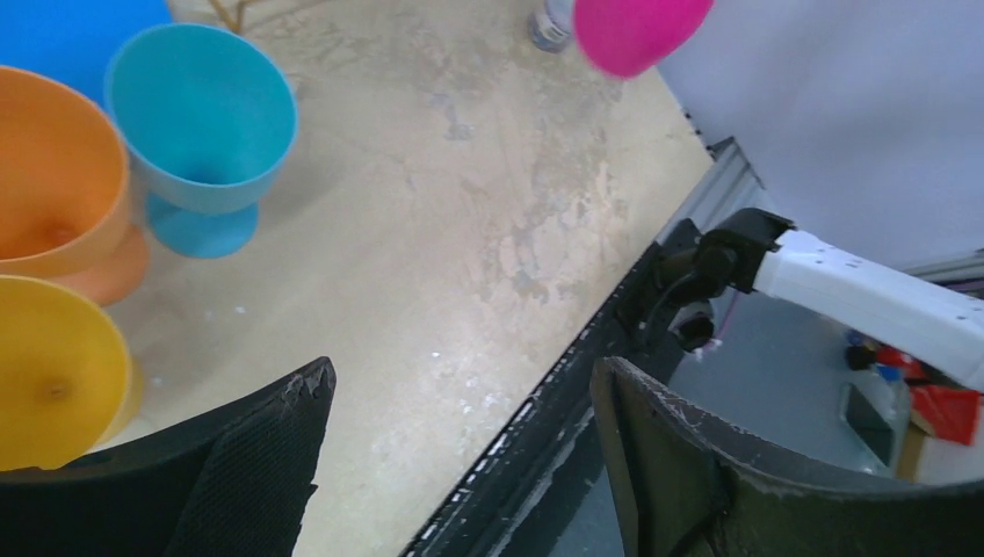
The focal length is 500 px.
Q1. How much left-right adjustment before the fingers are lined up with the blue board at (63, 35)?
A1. left 11.7 in

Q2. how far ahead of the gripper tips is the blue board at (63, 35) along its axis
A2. 11.0 in

